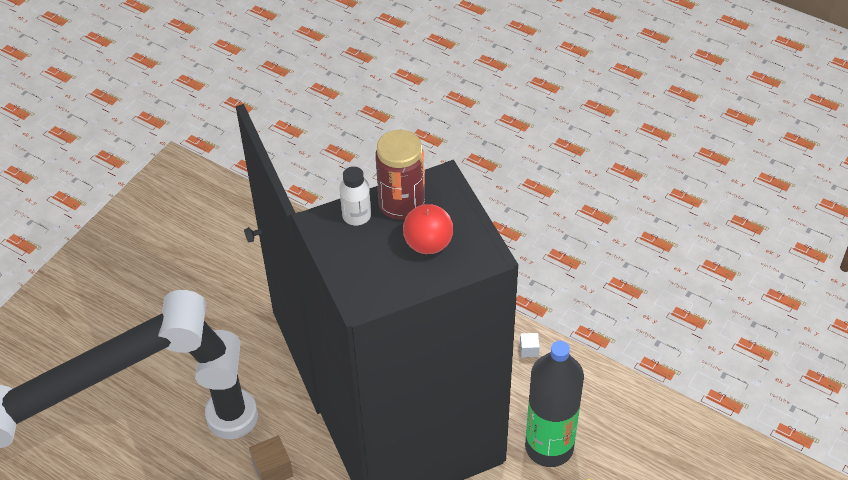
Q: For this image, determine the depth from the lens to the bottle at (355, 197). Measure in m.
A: 1.91
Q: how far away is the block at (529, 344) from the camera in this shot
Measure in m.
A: 2.47
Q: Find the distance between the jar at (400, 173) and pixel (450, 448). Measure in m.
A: 0.57
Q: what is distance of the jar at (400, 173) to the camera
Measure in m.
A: 1.88
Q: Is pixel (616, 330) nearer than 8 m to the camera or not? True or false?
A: true
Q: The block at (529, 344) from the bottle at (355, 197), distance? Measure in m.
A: 0.68
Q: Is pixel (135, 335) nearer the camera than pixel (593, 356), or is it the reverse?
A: pixel (135, 335)
